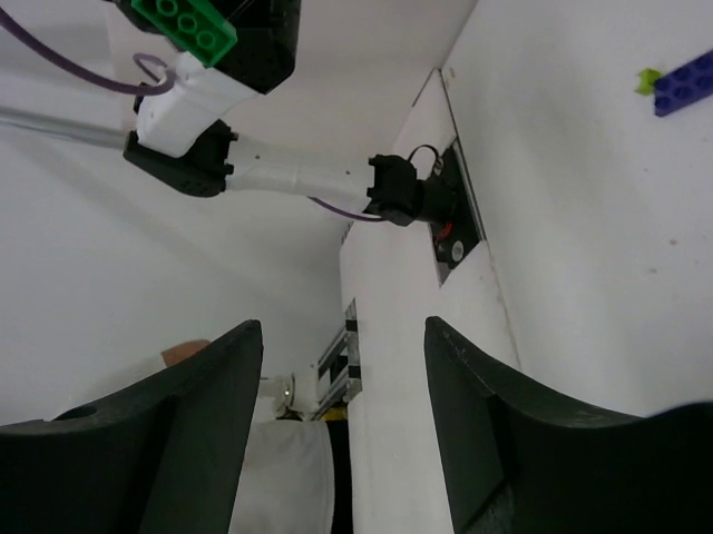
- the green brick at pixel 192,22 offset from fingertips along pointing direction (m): 0.080
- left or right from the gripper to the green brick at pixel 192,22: left
